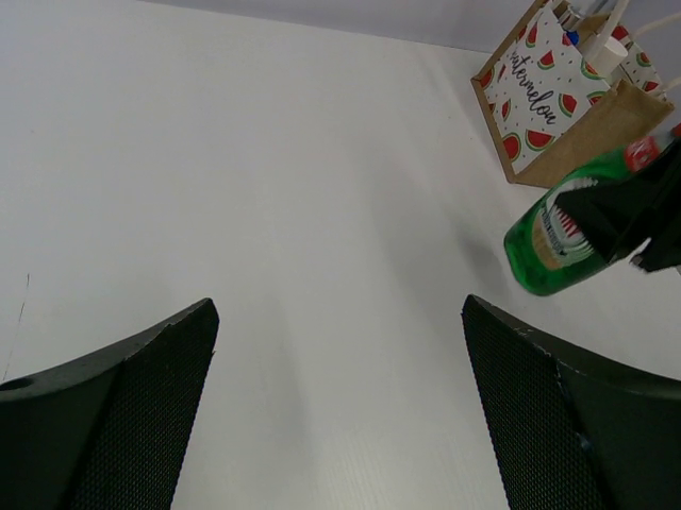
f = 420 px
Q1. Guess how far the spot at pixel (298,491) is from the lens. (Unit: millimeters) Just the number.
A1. 298

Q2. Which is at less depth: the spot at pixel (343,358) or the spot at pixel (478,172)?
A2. spot at pixel (343,358)

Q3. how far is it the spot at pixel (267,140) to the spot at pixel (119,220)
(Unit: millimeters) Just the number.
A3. 177

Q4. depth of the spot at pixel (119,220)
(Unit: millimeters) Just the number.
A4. 351

